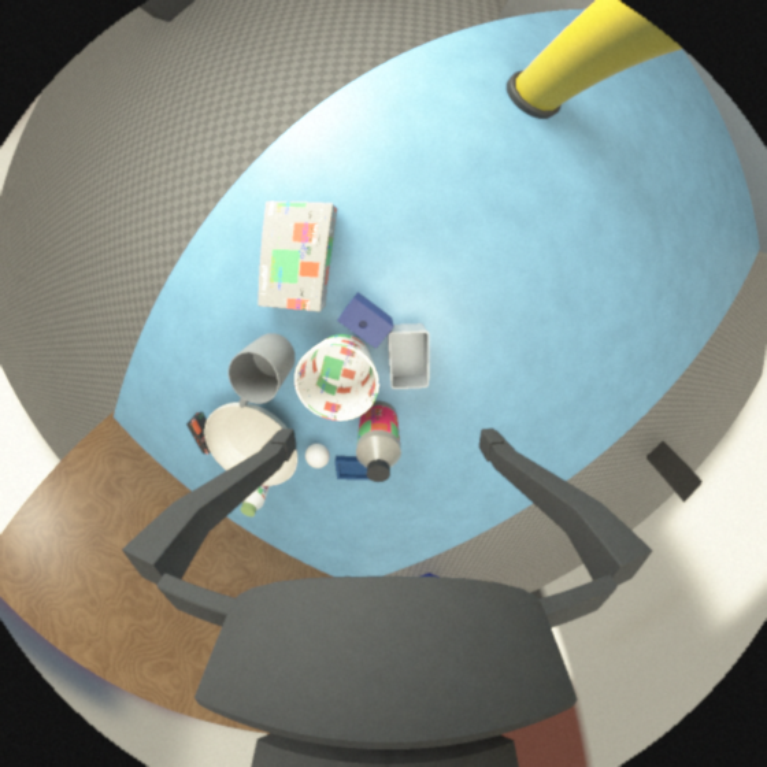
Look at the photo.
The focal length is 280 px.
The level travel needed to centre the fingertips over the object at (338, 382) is 3.4 in.
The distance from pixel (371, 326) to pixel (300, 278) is 4.3 in.
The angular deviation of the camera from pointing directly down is 26 deg.
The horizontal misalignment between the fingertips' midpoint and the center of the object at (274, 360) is 7.0 in.
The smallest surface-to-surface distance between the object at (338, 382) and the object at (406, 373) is 0.8 in.
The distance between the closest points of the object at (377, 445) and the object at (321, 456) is 3.0 in.
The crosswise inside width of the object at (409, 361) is 1.9 in.
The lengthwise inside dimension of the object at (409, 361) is 3.1 in.
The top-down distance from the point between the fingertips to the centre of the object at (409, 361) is 2.3 in.
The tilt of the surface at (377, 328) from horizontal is 1 deg.
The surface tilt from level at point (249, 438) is 0 deg.
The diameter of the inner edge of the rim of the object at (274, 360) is 2.8 in.
